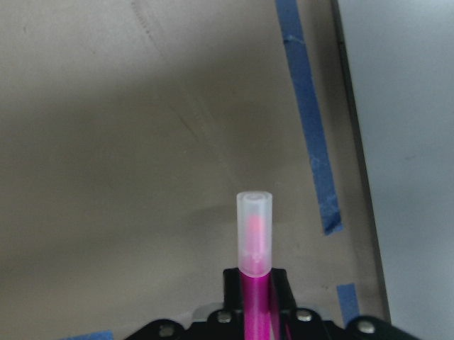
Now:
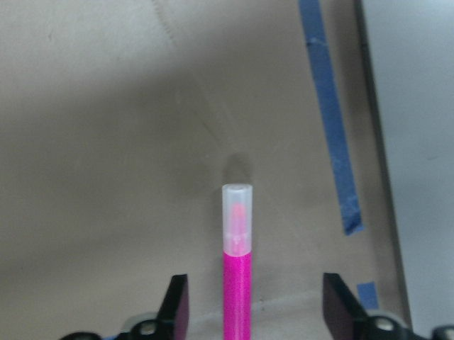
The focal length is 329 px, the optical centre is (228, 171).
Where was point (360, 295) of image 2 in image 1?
[340, 297]
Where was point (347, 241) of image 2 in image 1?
[326, 241]
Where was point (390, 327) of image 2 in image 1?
on the gripper
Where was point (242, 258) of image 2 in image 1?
moved
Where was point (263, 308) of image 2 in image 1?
hidden
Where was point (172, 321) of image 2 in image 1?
on the gripper
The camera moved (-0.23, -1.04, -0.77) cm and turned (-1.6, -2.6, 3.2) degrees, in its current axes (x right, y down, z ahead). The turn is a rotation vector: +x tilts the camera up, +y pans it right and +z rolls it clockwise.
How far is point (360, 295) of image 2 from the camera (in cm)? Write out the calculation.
Match in image 1: (340, 297)
Lens distortion: small
Corrected for the turn = (340, 297) rotated by (1.6, 2.6, -3.2) degrees = (362, 282)
Shift in y = 282 - 295 = -13 px
Pixels from centre = 282 - 171 = 111 px
Depth = (focal length × move down - pixels from centre × move ahead) / shift = (329 × (-1.04) - 111 × (-0.77)) / (-13) = (-342.16 - (-85.47)) / (-13) = -256.69 / (-13) = 19.7 cm
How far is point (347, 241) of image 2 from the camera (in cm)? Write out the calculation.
Match in image 1: (326, 241)
Lens distortion: small
Corrected for the turn = (326, 241) rotated by (1.6, 2.6, -3.2) degrees = (345, 226)
Shift in y = 226 - 241 = -15 px
Pixels from centre = 226 - 171 = 55 px
Depth = (focal length × move down - pixels from centre × move ahead) / shift = (329 × (-1.04) - 55 × (-0.77)) / (-15) = (-342.16 - (-42.35)) / (-15) = -299.81 / (-15) = 20.0 cm
